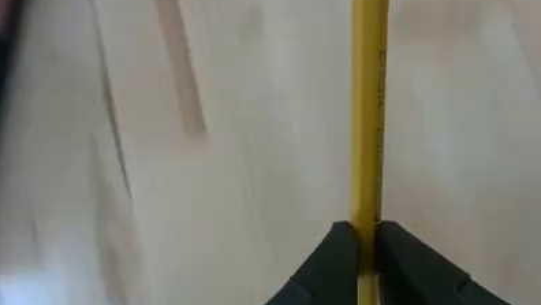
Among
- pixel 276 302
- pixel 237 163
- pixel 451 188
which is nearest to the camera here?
pixel 276 302

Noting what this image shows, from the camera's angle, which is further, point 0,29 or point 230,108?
point 0,29

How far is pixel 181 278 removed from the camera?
183mm

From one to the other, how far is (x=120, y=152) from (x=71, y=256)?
50mm

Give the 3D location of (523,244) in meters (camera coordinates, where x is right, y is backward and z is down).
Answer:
(0.085, -0.139, 0.031)

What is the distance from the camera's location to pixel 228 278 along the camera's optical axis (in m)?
0.175

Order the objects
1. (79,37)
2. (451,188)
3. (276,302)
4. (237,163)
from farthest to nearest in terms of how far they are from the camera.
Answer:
(79,37)
(237,163)
(451,188)
(276,302)

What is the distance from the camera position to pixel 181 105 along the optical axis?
19.6cm

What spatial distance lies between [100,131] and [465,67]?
15.7 cm

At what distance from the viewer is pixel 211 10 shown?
0.659 ft

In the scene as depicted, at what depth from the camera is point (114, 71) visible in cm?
21.3

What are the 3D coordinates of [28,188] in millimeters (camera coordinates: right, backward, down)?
(-110, -217, 17)

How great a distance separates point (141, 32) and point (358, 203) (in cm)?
15.3

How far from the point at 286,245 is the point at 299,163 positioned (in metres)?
0.032

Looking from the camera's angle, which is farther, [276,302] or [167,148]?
[167,148]

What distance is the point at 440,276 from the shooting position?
0.071 meters

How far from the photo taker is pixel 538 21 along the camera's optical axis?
0.484ft

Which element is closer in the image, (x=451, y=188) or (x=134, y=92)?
(x=451, y=188)

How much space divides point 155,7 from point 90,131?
0.064m

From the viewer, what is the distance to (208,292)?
6.98 inches

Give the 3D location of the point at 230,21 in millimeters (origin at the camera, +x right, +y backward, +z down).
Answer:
(-17, -196, -57)

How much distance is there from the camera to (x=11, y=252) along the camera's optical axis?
21.5 centimetres

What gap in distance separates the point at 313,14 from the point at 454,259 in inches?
4.28
